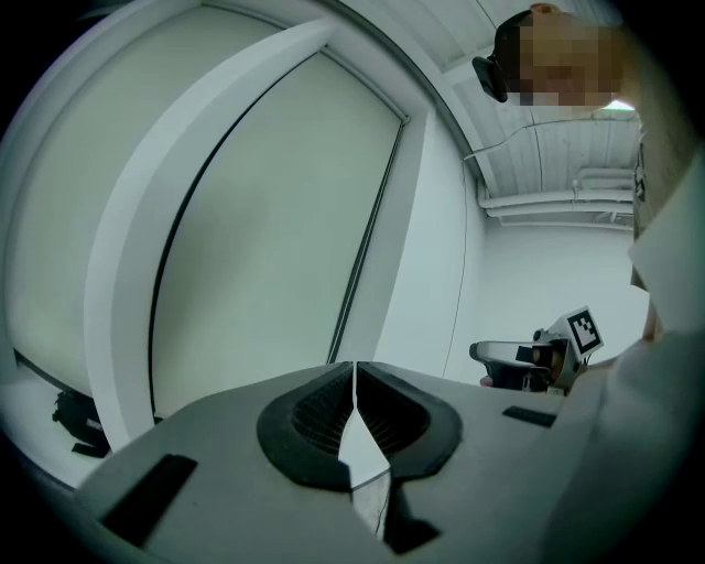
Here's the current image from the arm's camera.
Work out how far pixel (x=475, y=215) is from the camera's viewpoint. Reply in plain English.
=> Approximately 1.338 m.
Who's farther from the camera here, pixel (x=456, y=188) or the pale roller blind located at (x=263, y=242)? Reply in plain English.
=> It's pixel (x=456, y=188).
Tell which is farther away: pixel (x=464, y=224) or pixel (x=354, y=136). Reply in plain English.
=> Pixel (x=464, y=224) is further.
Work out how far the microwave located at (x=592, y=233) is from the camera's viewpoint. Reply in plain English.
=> I can't tell, because I don't see any microwave.
